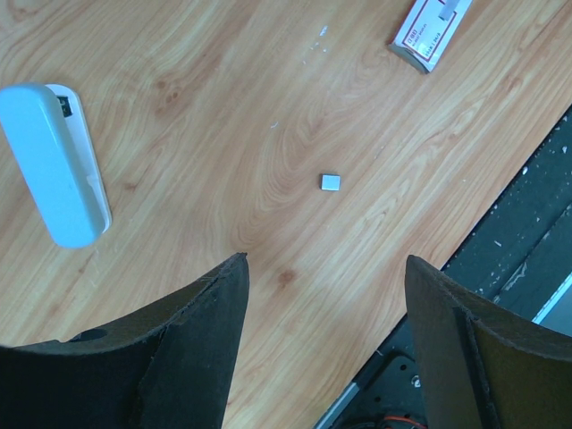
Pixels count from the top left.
Before I do anything, I need to know how wide the pale grey-blue oblong block is.
Answer: 4.7 centimeters.
How long is the pale grey-blue oblong block?
Answer: 10.2 centimeters.
Compute the depth of the pale grey-blue oblong block in camera coordinates.
Answer: 23.0 centimeters.
